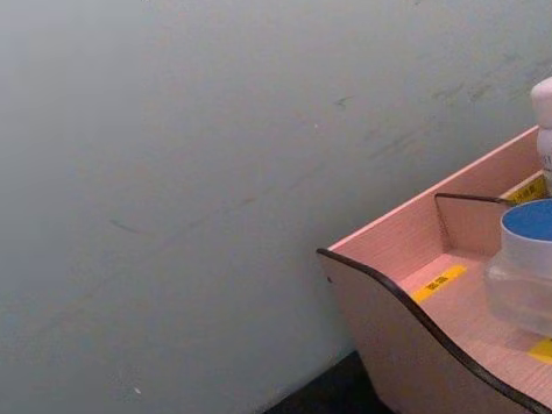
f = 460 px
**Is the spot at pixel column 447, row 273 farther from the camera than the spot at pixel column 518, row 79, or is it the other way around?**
That's the spot at pixel column 518, row 79.

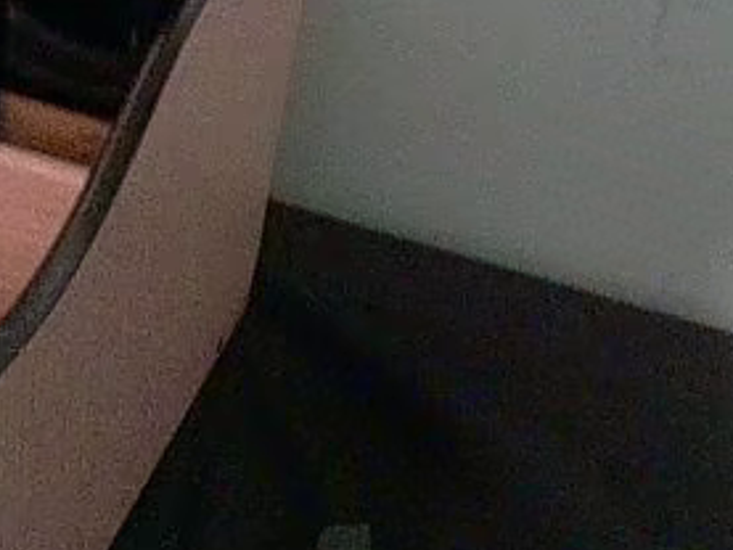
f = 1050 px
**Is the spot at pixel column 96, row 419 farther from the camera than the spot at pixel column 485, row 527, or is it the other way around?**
That's the spot at pixel column 485, row 527.

